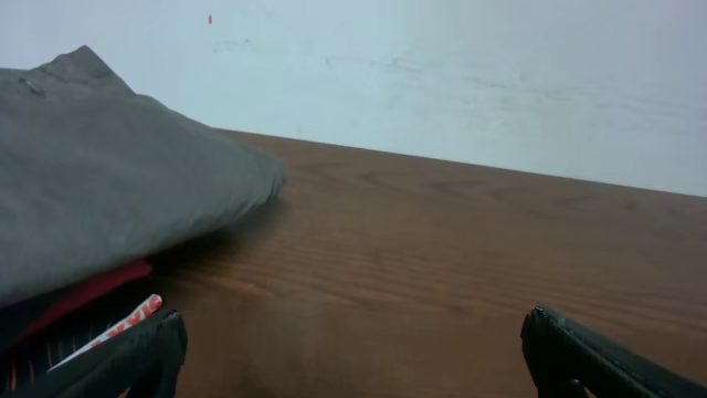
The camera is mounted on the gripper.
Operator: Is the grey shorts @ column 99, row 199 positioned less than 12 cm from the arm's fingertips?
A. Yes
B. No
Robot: B
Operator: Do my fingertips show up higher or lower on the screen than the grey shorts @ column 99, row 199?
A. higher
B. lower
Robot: B
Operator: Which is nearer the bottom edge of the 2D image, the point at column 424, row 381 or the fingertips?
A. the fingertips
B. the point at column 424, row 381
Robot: B
